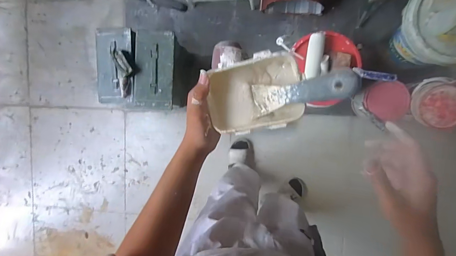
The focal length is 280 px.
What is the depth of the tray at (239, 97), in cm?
40.5
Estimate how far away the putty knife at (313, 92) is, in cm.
36.2
